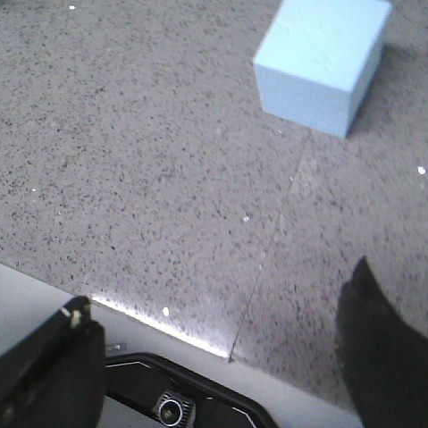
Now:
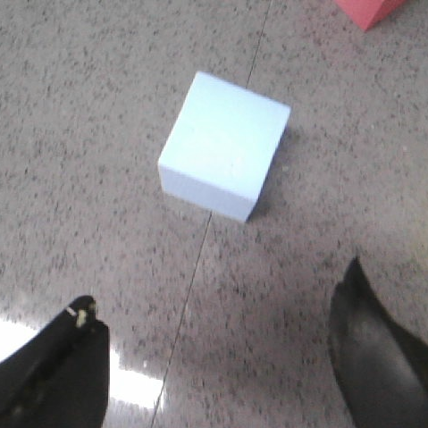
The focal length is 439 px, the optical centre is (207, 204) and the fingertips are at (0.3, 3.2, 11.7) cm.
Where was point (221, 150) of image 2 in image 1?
[315, 45]
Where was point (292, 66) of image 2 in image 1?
out of view
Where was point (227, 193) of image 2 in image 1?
[320, 87]
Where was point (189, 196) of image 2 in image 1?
[287, 107]
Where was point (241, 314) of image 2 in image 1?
[337, 226]
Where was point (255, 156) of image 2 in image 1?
[350, 49]
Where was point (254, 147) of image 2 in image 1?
[350, 41]
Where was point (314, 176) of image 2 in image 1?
[425, 93]
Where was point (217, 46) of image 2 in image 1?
out of view
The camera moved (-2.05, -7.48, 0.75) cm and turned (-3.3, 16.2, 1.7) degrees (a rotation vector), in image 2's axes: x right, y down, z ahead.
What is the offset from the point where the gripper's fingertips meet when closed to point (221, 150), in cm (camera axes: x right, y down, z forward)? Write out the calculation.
In image 1: (315, 45)
Lens distortion: small
Without the rotation = (315, 45) rotated by (3.3, -16.2, -1.7) degrees = (185, 19)
Disparity in y = 19 - 150 = -131 px
Pixels from centre = 19 - 204 = -185 px
Depth = (focal length · move down - pixels from centre · move ahead) / disparity = (439 · (-7.48) - (-185) · 0.75) / (-131) = (-3283.72 - (-138.75)) / (-131) = -3144.97 / (-131) = 24.0 cm
Right of the camera = (x - centre x) · depth / focal length = (221 - 207) · 24.0 / 439 = 0.8 cm
Down from the camera = (y - centre y) · depth / focal length = (150 - 204) · 24.0 / 439 = -3.0 cm
Offset = (right, down, depth) - fingertips = (0.8, -3.0, 24.0) - (0.3, 3.2, 11.7) = (0.5, -6.2, 12.3) cm
Between the fingers? no
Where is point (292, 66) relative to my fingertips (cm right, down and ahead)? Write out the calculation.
In image 1: out of view, so can't triangulate
Depth by eye ≈ 32.8 cm
Right of the camera = (x - centre x) · depth / focal length = (292 - 207) · 32.8 / 439 = 6.4 cm
Down from the camera = (y - centre y) · depth / focal length = (66 - 204) · 32.8 / 439 = -10.3 cm
Offset = (right, down, depth) - fingertips = (6.4, -10.3, 32.8) - (0.3, 3.2, 11.7) = (6.1, -13.5, 21.1) cm
Between the fingers? no
